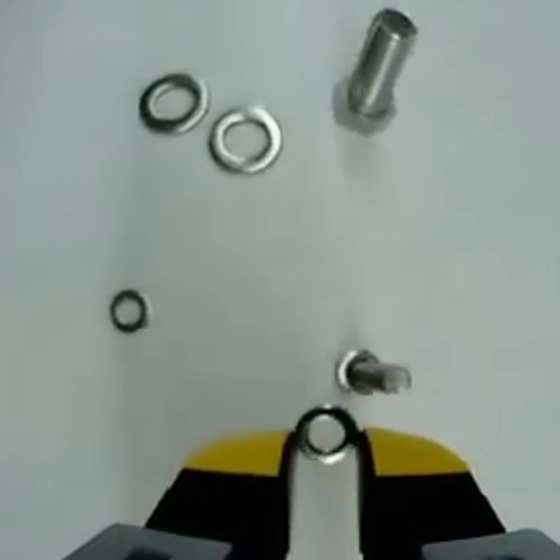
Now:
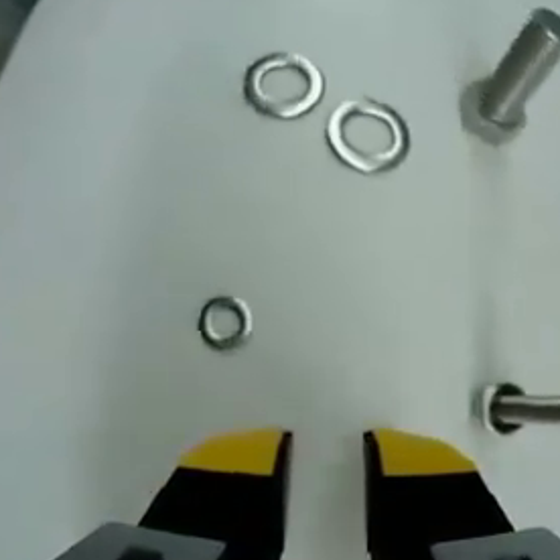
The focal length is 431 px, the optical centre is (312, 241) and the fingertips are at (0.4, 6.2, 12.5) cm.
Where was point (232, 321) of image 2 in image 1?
[136, 309]
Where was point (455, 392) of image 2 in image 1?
[321, 365]
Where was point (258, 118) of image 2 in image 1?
[153, 135]
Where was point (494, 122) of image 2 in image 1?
[362, 115]
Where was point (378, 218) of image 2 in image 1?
[257, 214]
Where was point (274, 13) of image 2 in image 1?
[168, 30]
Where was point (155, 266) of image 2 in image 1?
[74, 269]
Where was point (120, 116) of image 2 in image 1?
[43, 145]
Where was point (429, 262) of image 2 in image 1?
[299, 250]
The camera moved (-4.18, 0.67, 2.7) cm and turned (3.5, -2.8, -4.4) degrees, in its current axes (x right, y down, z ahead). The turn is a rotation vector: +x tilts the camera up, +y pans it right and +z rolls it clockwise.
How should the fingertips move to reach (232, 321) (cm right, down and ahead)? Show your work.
In image 1: (136, 309)
Lens distortion: too large to triangulate
Depth ≈ 14.8 cm
Right of the camera = (x − centre x) × depth / focal length = (232 − 312) × 14.8 / 431 = -2.7 cm
Down from the camera = (y − centre y) × depth / focal length = (321 − 241) × 14.8 / 431 = 2.7 cm
From the fingertips = (right, down, depth) − fingertips = (-2.7, 2.7, 14.8) − (0.4, 6.2, 12.5) = (-3.1, -3.5, 2.3) cm
Would the fingertips close on that exact spot? no
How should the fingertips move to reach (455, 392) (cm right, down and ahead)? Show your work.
In image 1: (321, 365)
Lens distortion: too large to triangulate
Depth ≈ 14.6 cm
Right of the camera ≈ 5.3 cm
Down from the camera ≈ 5.6 cm
From the fingertips = (right, down, depth) − fingertips = (5.3, 5.6, 14.6) − (0.4, 6.2, 12.5) = (4.9, -0.6, 2.1) cm
Would the fingertips close on that exact spot? no
